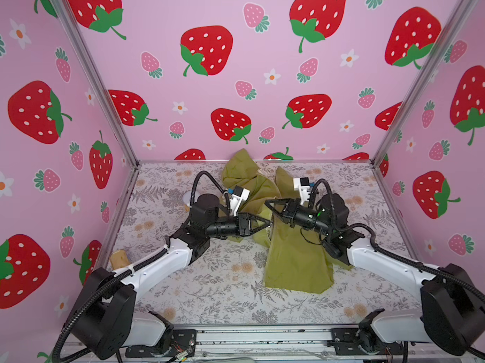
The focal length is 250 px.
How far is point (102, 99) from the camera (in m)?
0.971
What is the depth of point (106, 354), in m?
0.428
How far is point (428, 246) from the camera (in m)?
0.938
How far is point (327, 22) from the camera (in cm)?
81.9
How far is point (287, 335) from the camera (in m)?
0.783
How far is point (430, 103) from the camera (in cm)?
92.7
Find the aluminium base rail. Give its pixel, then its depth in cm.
(347, 343), 75.1 cm
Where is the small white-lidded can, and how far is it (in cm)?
(186, 199), 102.5 cm
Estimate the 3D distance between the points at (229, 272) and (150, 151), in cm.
69.9
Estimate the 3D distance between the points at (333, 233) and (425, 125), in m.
0.641
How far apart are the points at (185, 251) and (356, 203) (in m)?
0.803
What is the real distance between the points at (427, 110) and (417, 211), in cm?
38.2
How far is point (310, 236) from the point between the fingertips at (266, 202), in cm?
16.2
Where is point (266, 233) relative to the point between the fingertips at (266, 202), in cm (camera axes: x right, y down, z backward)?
1.3, 11.9, -12.9
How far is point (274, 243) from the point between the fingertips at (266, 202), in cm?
21.3
